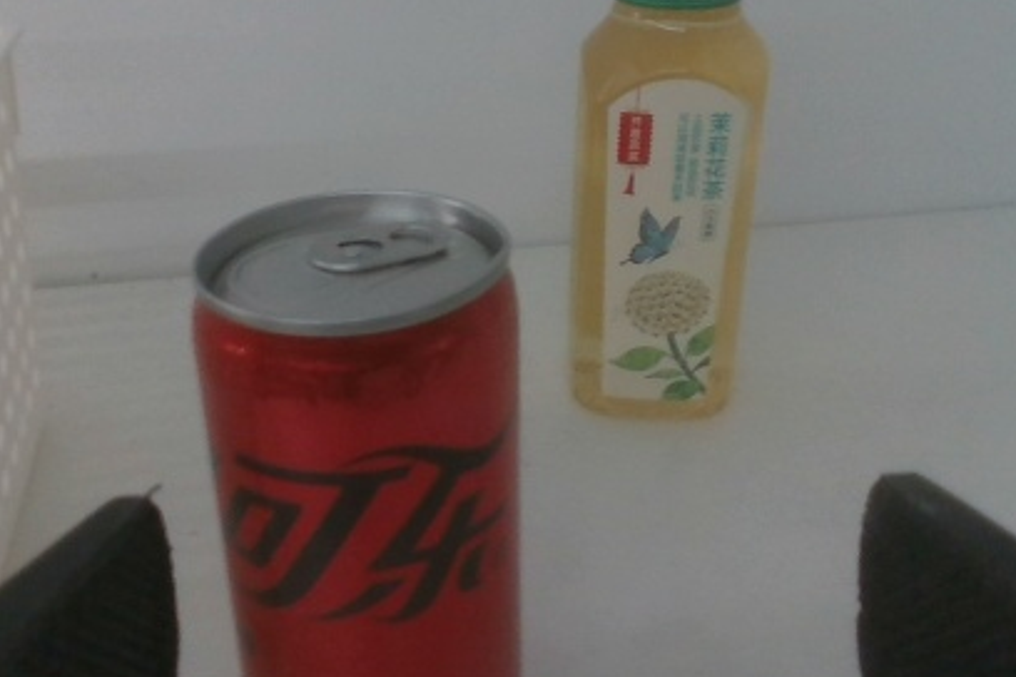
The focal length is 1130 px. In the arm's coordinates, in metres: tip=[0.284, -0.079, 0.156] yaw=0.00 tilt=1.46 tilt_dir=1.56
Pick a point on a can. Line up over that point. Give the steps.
Can: at (362, 454)
Where the gripper would land: below the image
Offset right in the image ≈ -0.020 m
Offset up in the image ≈ 0.050 m
Image right, in the arm's axes = (cos(yaw), sin(yaw)) = (cos(0.00), sin(0.00)) = (1.000, 0.000)
Image up, in the arm's axes = (-sin(yaw), cos(yaw)) = (0.000, 1.000)
Move = offset right × image right + offset up × image up = -0.020 × (1.000, 0.000) + 0.050 × (0.000, 1.000) = (-0.020, 0.050) m
New position = tip + move = (0.284, -0.079) + (-0.020, 0.050) = (0.264, -0.029) m
Length of the move = √((-0.020)² + 0.050²) = 0.054 m
Lined up before the move (within 0.02 m)? 0.054 ≥ 0.02, so no
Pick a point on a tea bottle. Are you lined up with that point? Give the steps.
Tea bottle: at (673, 148)
Where the gripper would land: below the image
Offset right in the image ≈ 0.060 m
Offset up in the image ≈ 0.236 m
Image right, in the arm's axes = (cos(yaw), sin(yaw)) = (cos(0.00), sin(0.00)) = (1.000, 0.000)
Image up, in the arm's axes = (-sin(yaw), cos(yaw)) = (0.000, 1.000)
Move = offset right × image right + offset up × image up = 0.060 × (1.000, 0.000) + 0.236 × (0.000, 1.000) = (0.060, 0.236) m
New position = tip + move = (0.284, -0.079) + (0.060, 0.236) = (0.344, 0.157) m
Length of the move = √(0.060² + 0.236²) = 0.244 m
Lined up (within 0.02 m)? 0.244 ≥ 0.02, so no
